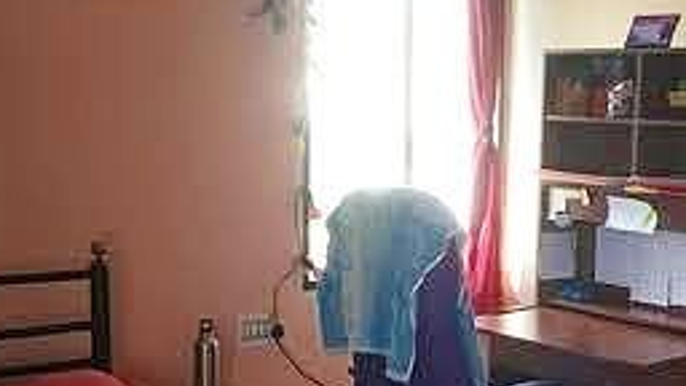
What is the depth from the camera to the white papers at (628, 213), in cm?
402.3
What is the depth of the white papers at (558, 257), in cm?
428.1
